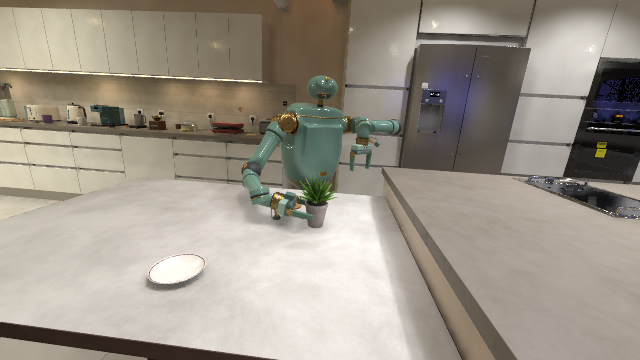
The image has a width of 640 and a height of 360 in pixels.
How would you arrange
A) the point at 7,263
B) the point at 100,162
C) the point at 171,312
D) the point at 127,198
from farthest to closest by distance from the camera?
the point at 100,162, the point at 127,198, the point at 7,263, the point at 171,312

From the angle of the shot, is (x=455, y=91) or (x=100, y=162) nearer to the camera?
(x=455, y=91)

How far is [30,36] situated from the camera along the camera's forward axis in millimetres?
2816

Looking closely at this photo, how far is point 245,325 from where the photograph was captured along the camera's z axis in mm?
503

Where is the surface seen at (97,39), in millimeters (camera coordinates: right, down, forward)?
(-2429, -1534, 2753)

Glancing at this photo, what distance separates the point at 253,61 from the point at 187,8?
112.5 cm

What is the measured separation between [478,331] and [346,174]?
7.309 ft

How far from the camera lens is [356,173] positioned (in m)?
2.587

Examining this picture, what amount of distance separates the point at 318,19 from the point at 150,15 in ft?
5.792

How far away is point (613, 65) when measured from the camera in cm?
213.7

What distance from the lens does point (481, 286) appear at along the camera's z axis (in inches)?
17.38

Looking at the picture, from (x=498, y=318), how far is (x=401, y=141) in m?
2.236

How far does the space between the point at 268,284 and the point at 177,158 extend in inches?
101.98

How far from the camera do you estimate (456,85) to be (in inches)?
84.97

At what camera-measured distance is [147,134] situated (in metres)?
2.678

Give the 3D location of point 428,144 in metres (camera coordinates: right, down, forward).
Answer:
(0.995, -0.326, 2.313)

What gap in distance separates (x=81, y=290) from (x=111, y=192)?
0.785 m

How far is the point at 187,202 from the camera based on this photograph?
1.120 meters

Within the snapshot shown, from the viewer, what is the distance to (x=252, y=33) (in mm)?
2588

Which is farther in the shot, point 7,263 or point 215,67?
point 215,67

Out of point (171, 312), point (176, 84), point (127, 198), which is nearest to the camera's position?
point (171, 312)

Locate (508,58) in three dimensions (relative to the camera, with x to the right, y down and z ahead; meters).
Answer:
(1.556, -1.003, 2.082)

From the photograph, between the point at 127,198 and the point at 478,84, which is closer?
the point at 127,198
